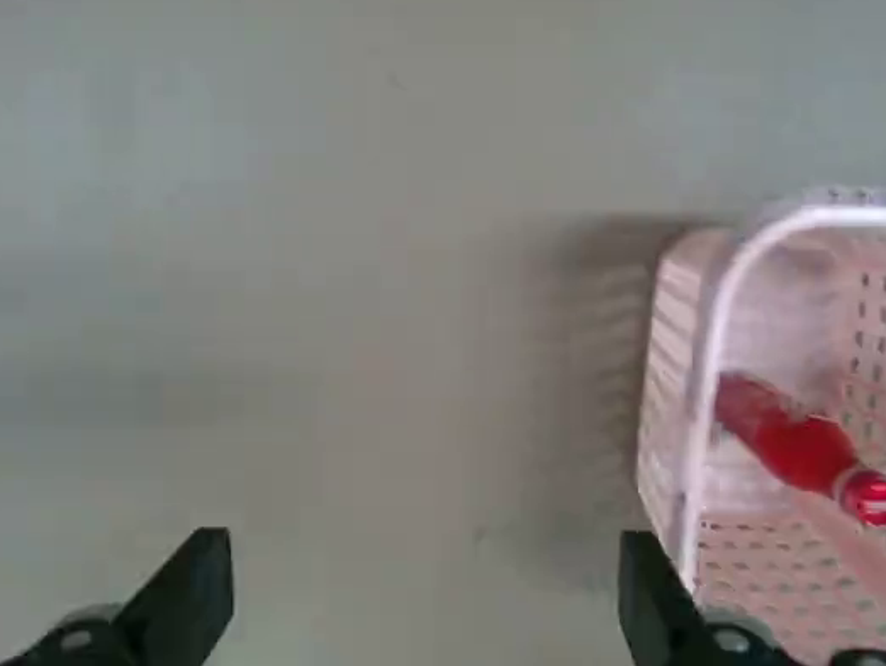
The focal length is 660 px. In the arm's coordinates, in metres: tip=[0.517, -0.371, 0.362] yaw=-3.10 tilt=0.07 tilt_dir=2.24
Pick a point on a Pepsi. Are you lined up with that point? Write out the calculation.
Pepsi: pixel (801, 452)
Going straight down, the gripper lands at: (441, 304)
Offset right in the picture ≈ 0.224 m
Offset up in the picture ≈ -0.075 m
Picture right, in the arm's axes = (cos(yaw), sin(yaw)) = (cos(-3.10), sin(-3.10)) = (-0.999, -0.042)
Picture up, in the arm's axes = (-sin(yaw), cos(yaw)) = (0.042, -0.999)
Move = offset right × picture right + offset up × picture up = 0.224 × (-0.999, -0.042) + (-0.075) × (0.042, -0.999) = (-0.227, 0.066) m
Target = tip + move = (0.517, -0.371) + (-0.227, 0.066) = (0.290, -0.305) m
Distance to move = √((-0.227)² + 0.066²) = 0.236 m
Lined up (within 0.02 m)? 0.236 ≥ 0.02, so no
